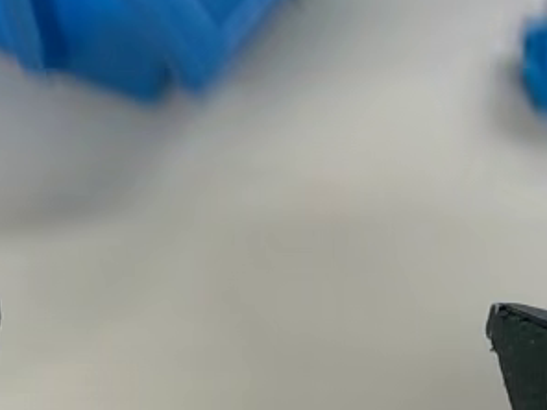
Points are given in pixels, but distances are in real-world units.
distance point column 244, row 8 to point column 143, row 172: 5.3cm.
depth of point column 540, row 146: 21.1cm.
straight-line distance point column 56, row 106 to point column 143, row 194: 5.0cm.
